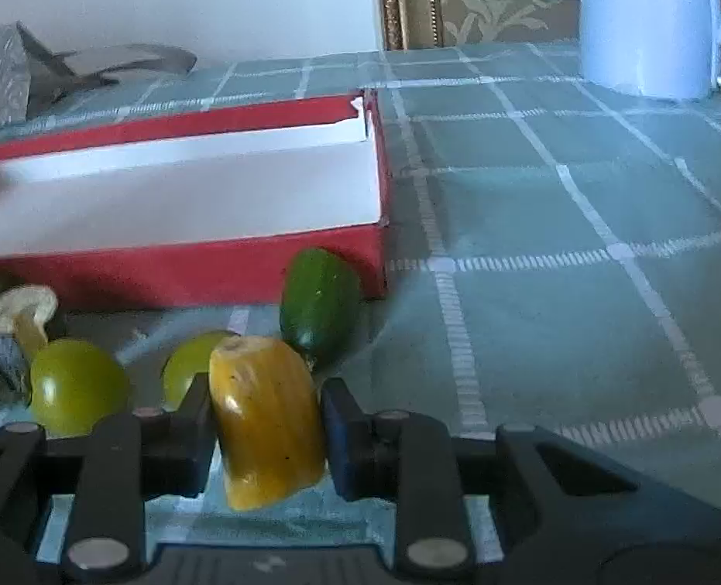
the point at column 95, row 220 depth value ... 0.327 m
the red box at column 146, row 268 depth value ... 0.238 m
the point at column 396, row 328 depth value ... 0.231 m
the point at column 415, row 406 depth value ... 0.196 m
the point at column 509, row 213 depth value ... 0.307 m
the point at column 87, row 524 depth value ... 0.060 m
